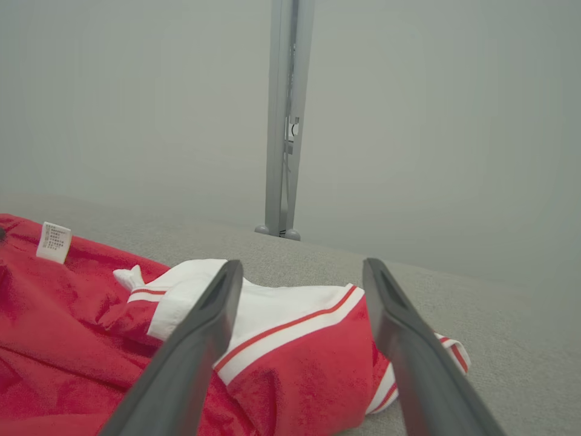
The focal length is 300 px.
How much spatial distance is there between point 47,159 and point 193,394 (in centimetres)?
104.8

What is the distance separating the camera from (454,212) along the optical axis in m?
0.603

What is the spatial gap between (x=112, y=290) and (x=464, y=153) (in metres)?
0.594

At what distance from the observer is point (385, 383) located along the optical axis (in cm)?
18.4

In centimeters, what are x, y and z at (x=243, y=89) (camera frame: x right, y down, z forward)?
(-9.7, -26.6, 61.7)

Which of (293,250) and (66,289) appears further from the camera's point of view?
(293,250)

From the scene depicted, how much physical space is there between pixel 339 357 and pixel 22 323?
7.99 inches

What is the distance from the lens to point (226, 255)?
0.364 metres

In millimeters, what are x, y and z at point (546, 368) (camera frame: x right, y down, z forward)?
(230, 135, 254)

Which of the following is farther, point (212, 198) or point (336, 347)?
point (212, 198)

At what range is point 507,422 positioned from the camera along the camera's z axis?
0.202 metres

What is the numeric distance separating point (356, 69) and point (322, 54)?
0.072 meters

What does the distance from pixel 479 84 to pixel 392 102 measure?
14.7cm

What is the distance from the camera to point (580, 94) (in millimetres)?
464

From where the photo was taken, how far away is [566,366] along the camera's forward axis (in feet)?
0.848

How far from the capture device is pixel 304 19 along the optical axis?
54.2cm

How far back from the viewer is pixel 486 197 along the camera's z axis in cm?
57.2

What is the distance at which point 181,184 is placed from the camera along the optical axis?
758 mm

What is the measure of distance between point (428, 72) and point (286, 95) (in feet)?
0.878

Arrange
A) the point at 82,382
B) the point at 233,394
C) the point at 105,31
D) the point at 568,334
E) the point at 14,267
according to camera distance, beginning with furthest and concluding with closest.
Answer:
1. the point at 105,31
2. the point at 568,334
3. the point at 14,267
4. the point at 82,382
5. the point at 233,394

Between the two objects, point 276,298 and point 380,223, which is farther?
point 380,223

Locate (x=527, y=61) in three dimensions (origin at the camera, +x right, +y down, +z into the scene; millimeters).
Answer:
(392, -259, 470)

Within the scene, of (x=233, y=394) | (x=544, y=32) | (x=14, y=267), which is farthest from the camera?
(x=544, y=32)
